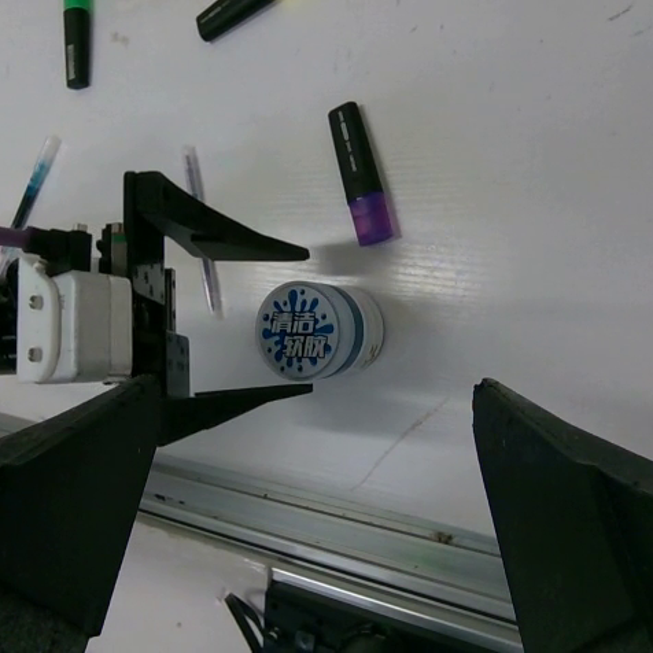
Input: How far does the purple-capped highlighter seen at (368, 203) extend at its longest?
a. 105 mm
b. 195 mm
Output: a.
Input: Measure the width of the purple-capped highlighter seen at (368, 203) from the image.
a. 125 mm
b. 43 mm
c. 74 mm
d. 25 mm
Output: d.
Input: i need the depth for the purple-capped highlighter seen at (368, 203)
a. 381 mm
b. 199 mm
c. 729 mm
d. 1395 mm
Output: a.
